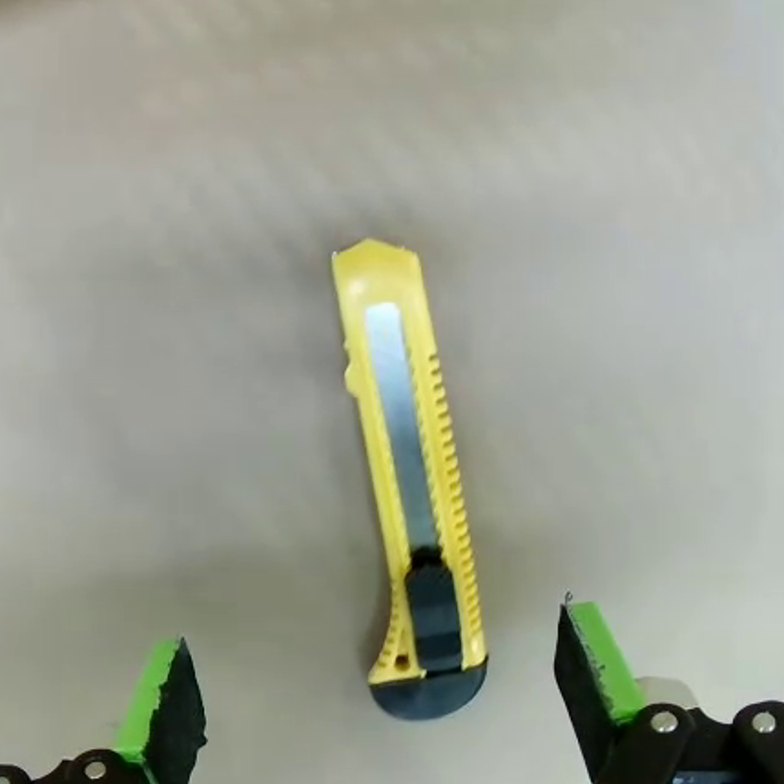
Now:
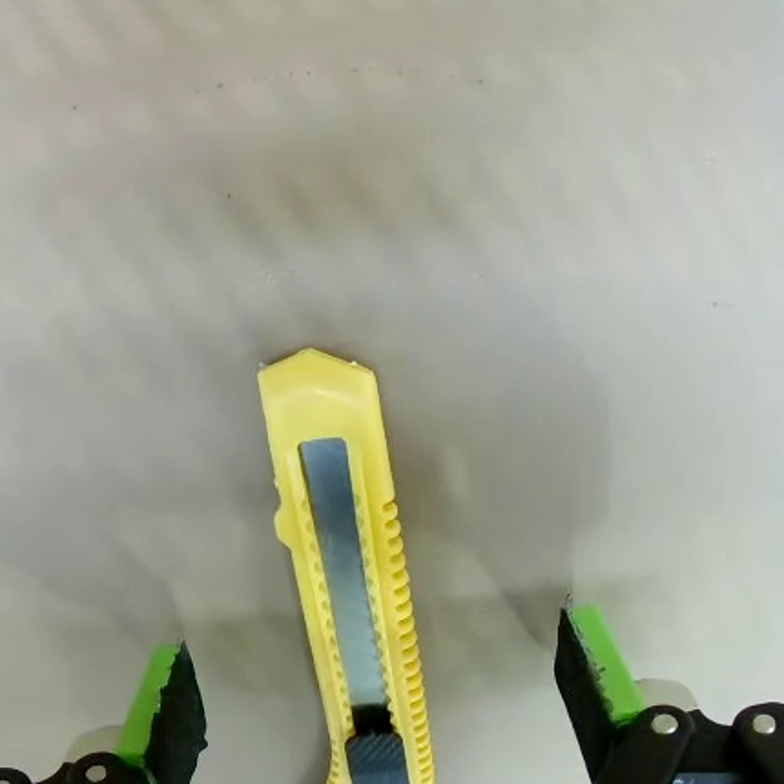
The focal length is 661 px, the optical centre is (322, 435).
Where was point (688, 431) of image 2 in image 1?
[659, 303]
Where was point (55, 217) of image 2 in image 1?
[168, 153]
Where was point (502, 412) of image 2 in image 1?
[513, 288]
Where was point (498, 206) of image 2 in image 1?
[498, 137]
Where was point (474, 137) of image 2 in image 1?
[478, 89]
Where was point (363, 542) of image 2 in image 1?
[415, 387]
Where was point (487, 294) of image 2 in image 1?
[495, 200]
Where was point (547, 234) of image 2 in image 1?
[535, 155]
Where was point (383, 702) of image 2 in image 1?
[435, 541]
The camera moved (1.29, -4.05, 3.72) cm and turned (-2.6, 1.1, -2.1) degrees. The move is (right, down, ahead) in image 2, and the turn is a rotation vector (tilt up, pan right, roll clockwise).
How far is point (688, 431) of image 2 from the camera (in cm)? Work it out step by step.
In image 1: (659, 303)
Lens distortion: too large to triangulate
Depth ≈ 13.0 cm
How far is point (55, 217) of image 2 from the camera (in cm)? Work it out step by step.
In image 1: (168, 153)
Lens distortion: too large to triangulate
Depth ≈ 12.2 cm
